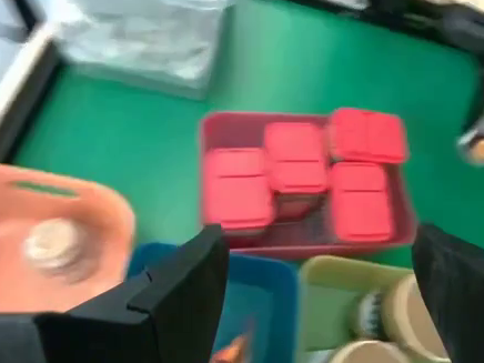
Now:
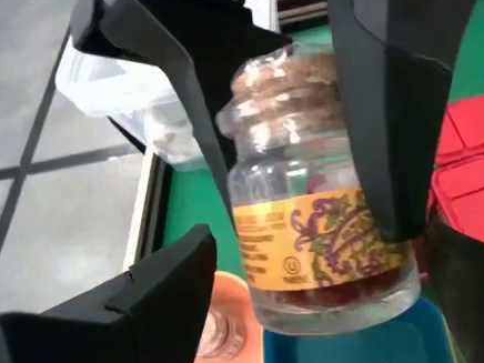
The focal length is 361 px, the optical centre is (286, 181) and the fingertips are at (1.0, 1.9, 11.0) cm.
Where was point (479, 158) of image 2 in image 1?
[375, 165]
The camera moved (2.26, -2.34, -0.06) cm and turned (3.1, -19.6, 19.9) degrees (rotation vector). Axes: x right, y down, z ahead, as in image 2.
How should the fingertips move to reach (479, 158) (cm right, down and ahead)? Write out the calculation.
Same point in image 1: (375, 165)
Lens distortion: small
Corrected for the turn = (375, 165) rotated by (-3.1, 19.6, -19.9) degrees = (511, 126)
Disparity in x = 511 - 479 = 32 px
Pixels from centre = 511 - 286 = 225 px
Depth = (focal length · move right - pixels from centre · move ahead) / disparity = (361 · 2.26 - 225 · (-0.06)) / 32 = (815.86 - (-13.5)) / 32 = 829.36 / 32 = 25.9 cm
Right of the camera = (x - centre x) · depth / focal length = (479 - 286) · 25.9 / 361 = 13.8 cm
Down from the camera = (y - centre y) · depth / focal length = (158 - 181) · 25.9 / 361 = -1.7 cm
Offset = (right, down, depth) - fingertips = (13.8, -1.7, 25.9) - (1.0, 1.9, 11.0) = (12.8, -3.6, 14.9) cm
Would closing now pinch that exact spot? no
